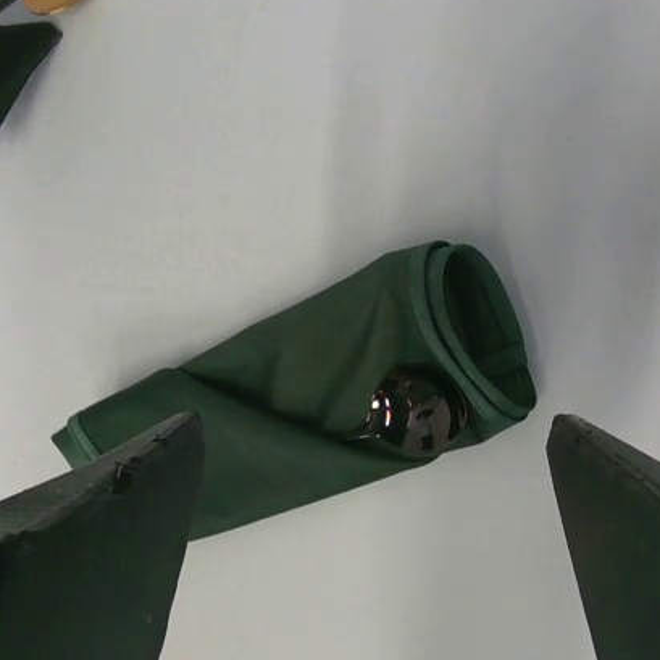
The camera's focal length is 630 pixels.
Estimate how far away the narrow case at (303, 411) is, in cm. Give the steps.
Actual size ≈ 9.5 cm
Opposite edges: (258, 323), (344, 491)
Size in the image = √((344 - 258)² + (491 - 323)²) = 189 px
Depth = focal length × actual size / size in the image = 630 × 9.5 / 189 = 31.7 cm
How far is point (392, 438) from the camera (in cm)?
28.6
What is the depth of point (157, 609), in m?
0.120
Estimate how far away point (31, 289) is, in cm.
40.7
